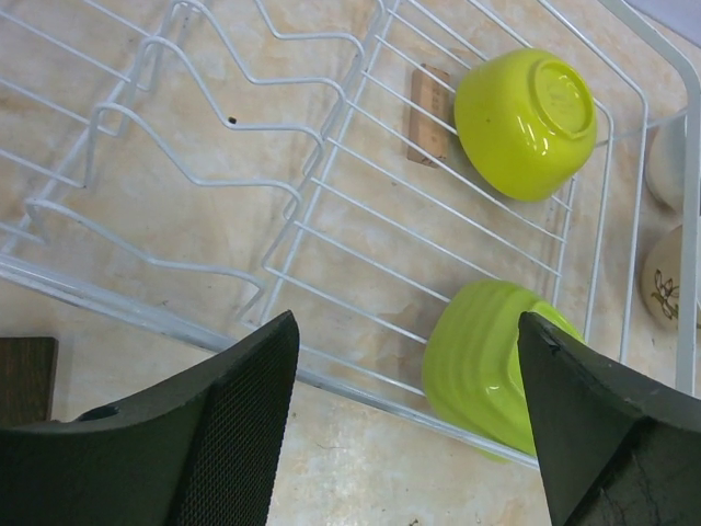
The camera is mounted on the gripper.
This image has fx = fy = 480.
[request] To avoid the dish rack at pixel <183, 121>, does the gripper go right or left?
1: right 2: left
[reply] 1
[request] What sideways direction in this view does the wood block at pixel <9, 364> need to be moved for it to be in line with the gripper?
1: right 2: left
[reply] 1
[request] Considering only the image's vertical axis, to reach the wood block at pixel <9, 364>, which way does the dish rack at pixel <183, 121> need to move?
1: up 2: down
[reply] 2
